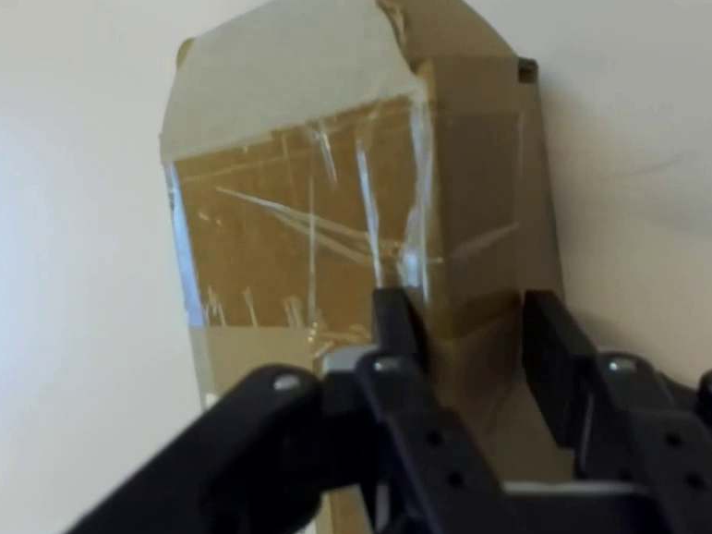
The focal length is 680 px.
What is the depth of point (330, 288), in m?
0.184
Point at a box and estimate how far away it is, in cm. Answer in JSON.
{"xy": [356, 163], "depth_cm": 17.0}
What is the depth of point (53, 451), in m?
0.438
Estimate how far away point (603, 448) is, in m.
0.116
